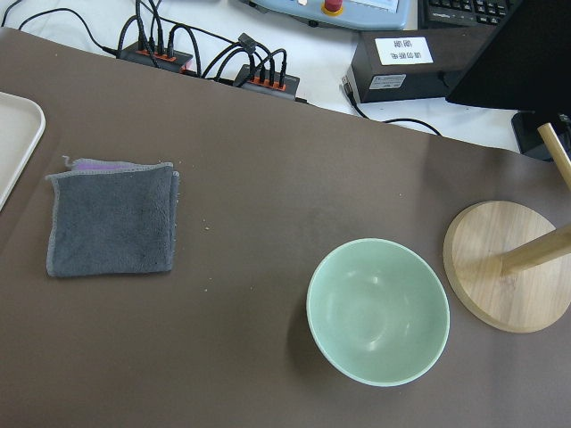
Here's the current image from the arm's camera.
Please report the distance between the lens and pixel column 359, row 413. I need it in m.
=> 0.399 metres
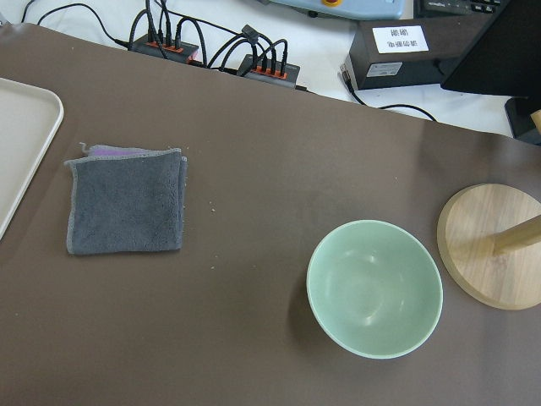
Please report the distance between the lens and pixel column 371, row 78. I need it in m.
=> 0.622 metres
